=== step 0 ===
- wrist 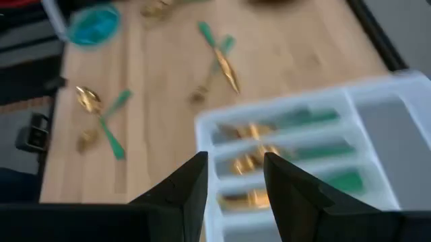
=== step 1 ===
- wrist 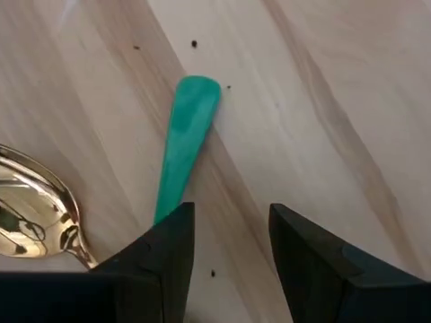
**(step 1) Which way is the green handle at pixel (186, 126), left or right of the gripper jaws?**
Left, I think.

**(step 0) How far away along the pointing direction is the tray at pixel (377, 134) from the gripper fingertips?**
238 millimetres or so.

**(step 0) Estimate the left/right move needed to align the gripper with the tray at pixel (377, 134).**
My estimate is 260 millimetres right.

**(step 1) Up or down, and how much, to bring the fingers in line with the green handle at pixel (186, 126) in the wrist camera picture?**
Approximately 30 millimetres up.

